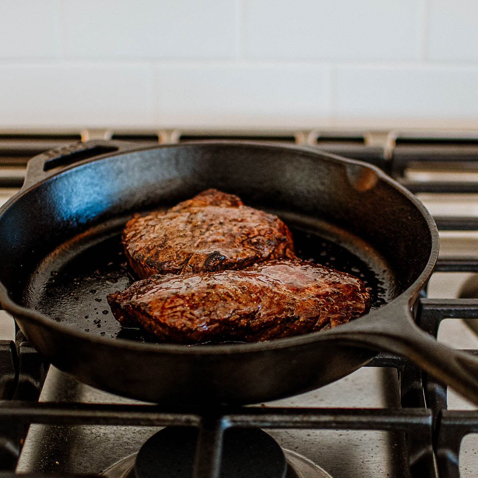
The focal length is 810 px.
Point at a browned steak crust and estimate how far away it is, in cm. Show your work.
Position in the image: (241, 302)
Endpoints: (111, 310), (369, 296)
Size in the image = √((369 − 111)² + (310 − 296)²) = 258 px
True size ≈ 15.5 cm
Distance from the camera = focal length × true size / size in the image = 810 × 15.5 / 258 = 48.7 cm
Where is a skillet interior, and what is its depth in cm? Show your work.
Position in the image: (108, 271)
Endpoints: (24, 291), (377, 254)
Size in the image = √((377 − 24)² + (291 − 254)²) = 355 px
True size ≈ 24.9 cm
Distance from the camera = focal length × true size / size in the image = 810 × 24.9 / 355 = 56.8 cm
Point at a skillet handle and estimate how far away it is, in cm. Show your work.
Position in the image: (70, 157)
Endpoints: (26, 172), (149, 145)
Size in the image = √((149 − 26)² + (172 − 145)²) = 126 px
True size ≈ 9.6 cm
Distance from the camera = focal length × true size / size in the image = 810 × 9.6 / 126 = 61.7 cm
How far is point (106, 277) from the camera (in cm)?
56.3
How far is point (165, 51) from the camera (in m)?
0.77
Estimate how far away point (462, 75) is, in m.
0.78
